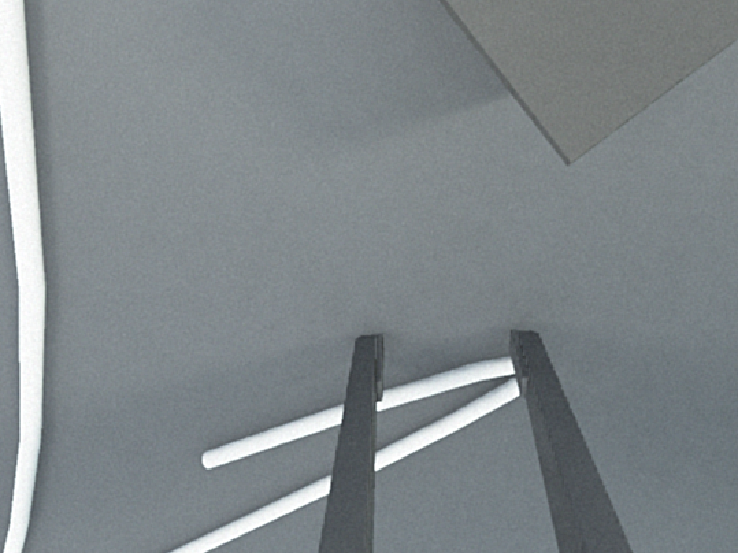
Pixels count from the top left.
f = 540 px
Between pixel (x=660, y=134) and pixel (x=634, y=311), the object deeper in the scene is pixel (x=634, y=311).
The estimated depth of pixel (x=333, y=373) from the camera is 15.5 cm.
Pixel (x=674, y=314) is at a depth of 14.5 cm.
The distance from the camera to pixel (x=159, y=285) is 13.7 cm.
Compared with pixel (x=110, y=271), pixel (x=656, y=441) is farther from the lens by 4.3 cm.
